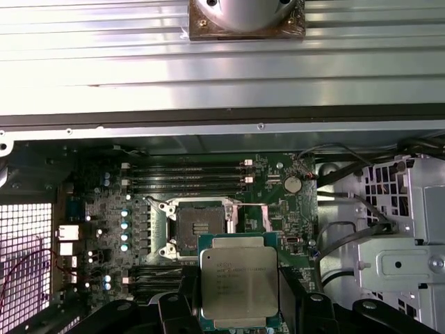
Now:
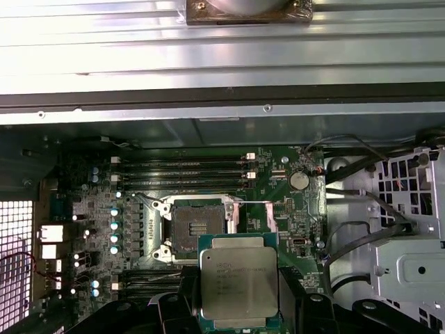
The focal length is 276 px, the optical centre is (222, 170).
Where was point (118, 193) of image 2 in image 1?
[128, 195]
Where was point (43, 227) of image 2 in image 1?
[61, 227]
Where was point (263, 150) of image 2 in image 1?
[260, 157]
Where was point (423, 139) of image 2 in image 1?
[405, 147]
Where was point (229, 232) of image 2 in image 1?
[229, 231]
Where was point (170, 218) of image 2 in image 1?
[174, 218]
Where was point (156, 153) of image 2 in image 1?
[162, 159]
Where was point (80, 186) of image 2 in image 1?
[92, 190]
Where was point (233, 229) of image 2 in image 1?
[233, 229]
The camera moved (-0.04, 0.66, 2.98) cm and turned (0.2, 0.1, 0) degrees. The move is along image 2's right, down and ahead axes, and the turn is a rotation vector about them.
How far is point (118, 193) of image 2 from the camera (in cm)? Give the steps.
In image 1: (128, 195)
Lens distortion: small
With the camera's turn undone = (128, 195) rotated by (-0.2, -0.1, 0) degrees = (127, 196)
Disparity in x = 127 - 118 = 9 px, too small to triangulate
Depth by eye ≈ 30.3 cm
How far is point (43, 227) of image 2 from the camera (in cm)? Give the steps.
In image 1: (61, 227)
Lens distortion: small
With the camera's turn undone = (61, 227) rotated by (-0.2, -0.1, 0) degrees = (60, 228)
Disparity in x = 60 - 43 = 17 px
Pixels from centre = 60 - 222 = -162 px
Depth = (focal length · move right - pixels from centre · move ahead) / disparity = (276 · (-0.04) - (-162) · 2.98) / 17 = (-11.04 - (-482.76)) / 17 = 471.72 / 17 = 27.7 cm
